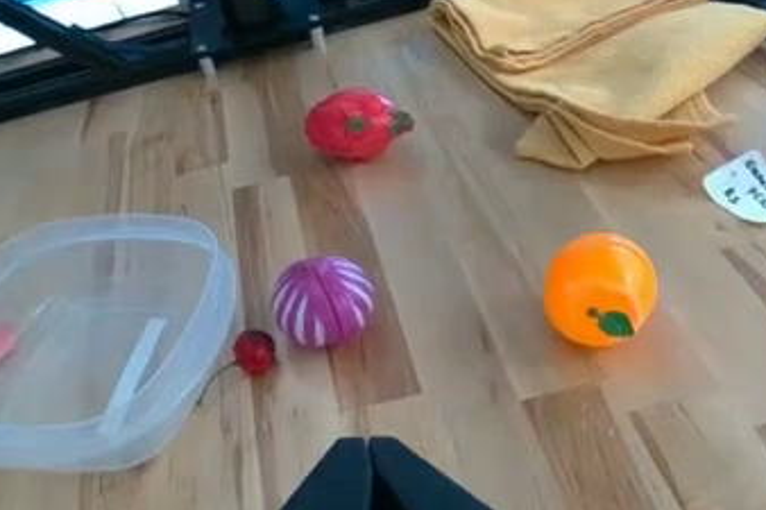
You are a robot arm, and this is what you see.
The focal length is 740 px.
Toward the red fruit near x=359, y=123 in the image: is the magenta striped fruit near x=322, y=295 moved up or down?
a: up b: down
a
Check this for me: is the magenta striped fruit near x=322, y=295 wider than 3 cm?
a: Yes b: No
a
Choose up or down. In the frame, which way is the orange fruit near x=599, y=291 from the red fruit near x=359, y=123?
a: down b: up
a
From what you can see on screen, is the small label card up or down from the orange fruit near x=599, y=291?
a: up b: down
a
